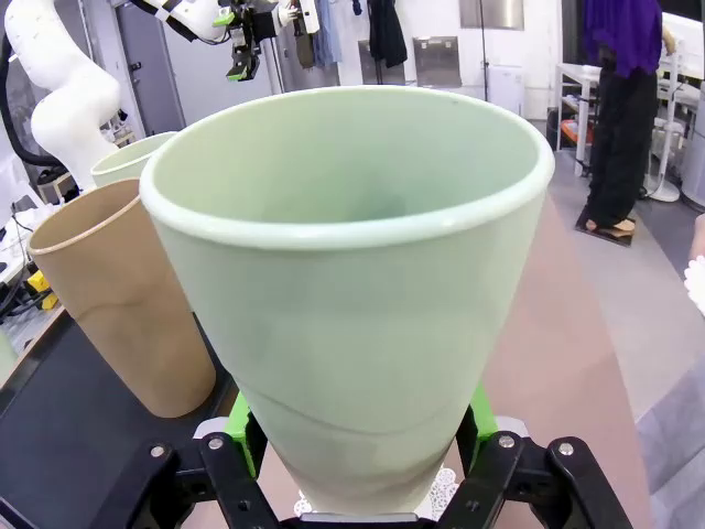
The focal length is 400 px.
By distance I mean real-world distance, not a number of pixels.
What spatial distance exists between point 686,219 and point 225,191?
273.3cm

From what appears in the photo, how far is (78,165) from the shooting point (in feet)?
1.898

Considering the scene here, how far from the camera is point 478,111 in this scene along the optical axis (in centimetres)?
8.7

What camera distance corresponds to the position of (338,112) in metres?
0.105

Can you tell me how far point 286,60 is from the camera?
11.352 ft

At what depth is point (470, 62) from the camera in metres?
3.291

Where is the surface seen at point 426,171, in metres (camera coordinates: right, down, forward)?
(0.019, -0.029, 0.106)

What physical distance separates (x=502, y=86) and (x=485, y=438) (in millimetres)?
3787

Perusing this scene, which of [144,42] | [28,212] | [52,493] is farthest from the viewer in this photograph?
[144,42]

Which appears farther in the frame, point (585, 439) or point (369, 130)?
point (585, 439)

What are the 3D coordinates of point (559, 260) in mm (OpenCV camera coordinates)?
(194, -15, 357)

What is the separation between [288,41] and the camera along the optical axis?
3.346m

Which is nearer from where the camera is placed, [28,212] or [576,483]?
[576,483]

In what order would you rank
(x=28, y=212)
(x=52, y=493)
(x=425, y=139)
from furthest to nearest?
1. (x=28, y=212)
2. (x=52, y=493)
3. (x=425, y=139)

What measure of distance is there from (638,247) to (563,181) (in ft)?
2.716

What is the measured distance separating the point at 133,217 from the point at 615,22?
1.945 metres

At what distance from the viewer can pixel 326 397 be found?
0.069 meters

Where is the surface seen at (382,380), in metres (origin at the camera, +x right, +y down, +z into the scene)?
(0.004, 0.018, 0.066)

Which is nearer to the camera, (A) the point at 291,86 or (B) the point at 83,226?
(B) the point at 83,226

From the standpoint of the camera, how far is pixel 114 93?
2.049 ft

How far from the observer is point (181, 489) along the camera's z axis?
0.087 metres

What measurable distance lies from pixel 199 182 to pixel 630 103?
6.538 feet

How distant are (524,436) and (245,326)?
0.085 m
